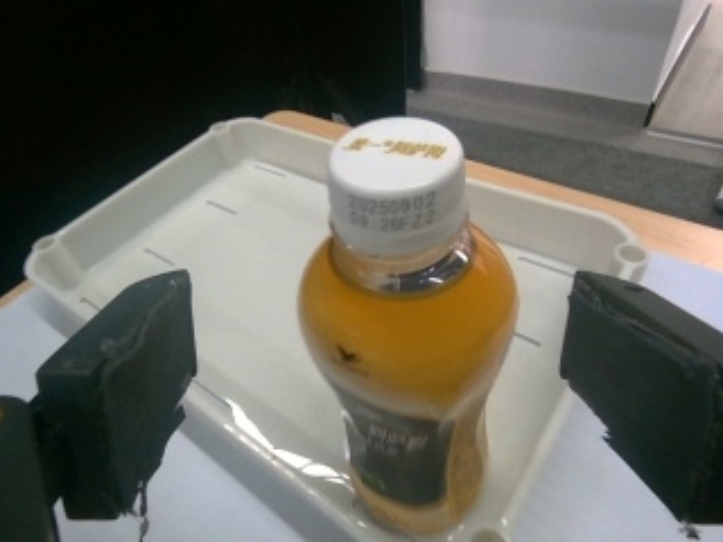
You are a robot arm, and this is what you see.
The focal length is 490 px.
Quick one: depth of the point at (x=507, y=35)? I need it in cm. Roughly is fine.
Roughly 153 centimetres
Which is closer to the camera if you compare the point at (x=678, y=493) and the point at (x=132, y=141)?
The point at (x=678, y=493)
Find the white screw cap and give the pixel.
(x=398, y=186)
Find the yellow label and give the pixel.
Not in the image
